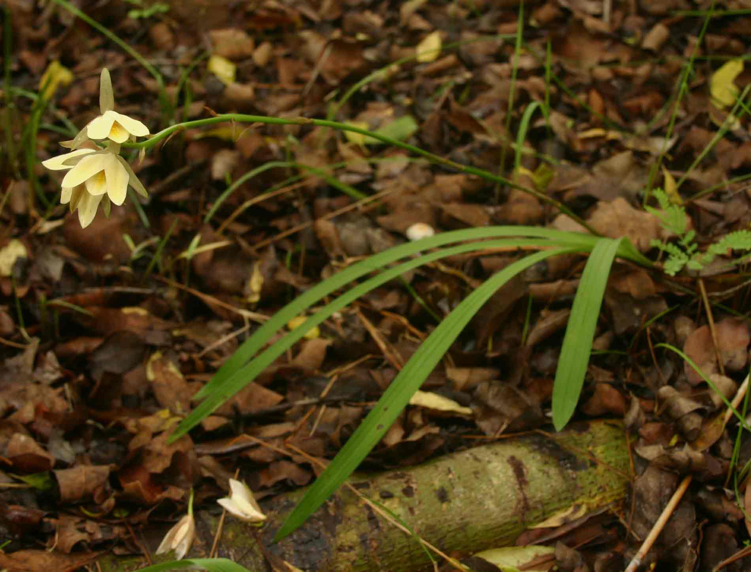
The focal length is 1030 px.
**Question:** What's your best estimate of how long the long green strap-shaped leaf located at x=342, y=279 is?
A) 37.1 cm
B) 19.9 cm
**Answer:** A

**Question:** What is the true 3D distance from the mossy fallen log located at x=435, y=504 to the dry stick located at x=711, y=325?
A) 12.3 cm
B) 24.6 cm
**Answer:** B

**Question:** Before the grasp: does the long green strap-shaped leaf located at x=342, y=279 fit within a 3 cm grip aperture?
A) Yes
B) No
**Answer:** A

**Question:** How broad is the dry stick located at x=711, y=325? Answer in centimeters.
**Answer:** 0.3 cm.

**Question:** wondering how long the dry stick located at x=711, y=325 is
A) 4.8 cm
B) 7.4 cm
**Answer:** B

